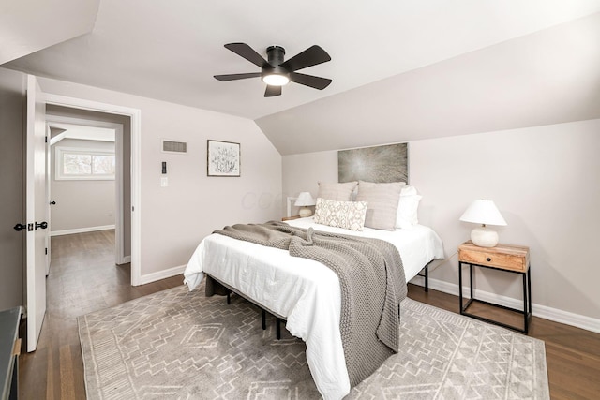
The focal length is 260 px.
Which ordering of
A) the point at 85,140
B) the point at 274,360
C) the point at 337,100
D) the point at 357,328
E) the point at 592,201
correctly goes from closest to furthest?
1. the point at 357,328
2. the point at 274,360
3. the point at 592,201
4. the point at 337,100
5. the point at 85,140

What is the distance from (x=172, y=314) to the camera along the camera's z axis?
8.24ft

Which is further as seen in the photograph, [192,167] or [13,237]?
[192,167]

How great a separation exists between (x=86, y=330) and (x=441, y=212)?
3672 mm

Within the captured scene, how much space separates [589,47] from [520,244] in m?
1.67

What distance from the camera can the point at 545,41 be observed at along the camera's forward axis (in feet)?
5.95

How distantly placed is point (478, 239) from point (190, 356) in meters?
2.64

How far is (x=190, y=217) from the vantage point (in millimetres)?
3719

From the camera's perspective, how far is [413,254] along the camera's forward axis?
247 centimetres

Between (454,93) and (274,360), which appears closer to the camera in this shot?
(274,360)

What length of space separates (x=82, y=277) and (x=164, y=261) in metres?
1.13

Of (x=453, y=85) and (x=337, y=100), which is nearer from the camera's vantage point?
(x=453, y=85)

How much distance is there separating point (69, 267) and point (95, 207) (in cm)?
349

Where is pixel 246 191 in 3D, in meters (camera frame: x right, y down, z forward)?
(-0.90, -0.14, 4.39)

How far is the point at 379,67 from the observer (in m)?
2.36

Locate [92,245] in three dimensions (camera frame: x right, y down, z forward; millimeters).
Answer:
(-4157, 920, 5246)

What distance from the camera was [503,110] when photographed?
2418 millimetres

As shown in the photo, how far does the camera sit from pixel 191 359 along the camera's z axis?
1870 millimetres

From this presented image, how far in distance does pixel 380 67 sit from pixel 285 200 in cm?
303

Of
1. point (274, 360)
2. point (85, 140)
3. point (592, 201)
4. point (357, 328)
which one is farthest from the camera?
point (85, 140)

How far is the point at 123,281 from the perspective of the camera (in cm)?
337

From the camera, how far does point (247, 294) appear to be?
2.02 meters

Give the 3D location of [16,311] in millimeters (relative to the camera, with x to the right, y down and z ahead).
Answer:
(-1184, 466, 1094)
